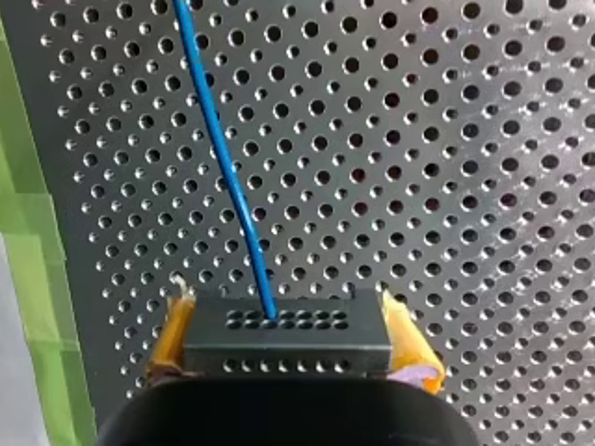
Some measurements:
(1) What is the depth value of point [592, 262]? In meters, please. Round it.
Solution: 0.32
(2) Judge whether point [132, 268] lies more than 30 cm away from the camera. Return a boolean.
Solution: true
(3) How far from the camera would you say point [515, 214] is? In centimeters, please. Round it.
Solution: 32
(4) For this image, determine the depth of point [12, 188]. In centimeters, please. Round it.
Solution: 35
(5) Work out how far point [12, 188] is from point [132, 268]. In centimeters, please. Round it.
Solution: 9
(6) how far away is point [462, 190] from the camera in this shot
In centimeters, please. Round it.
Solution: 31
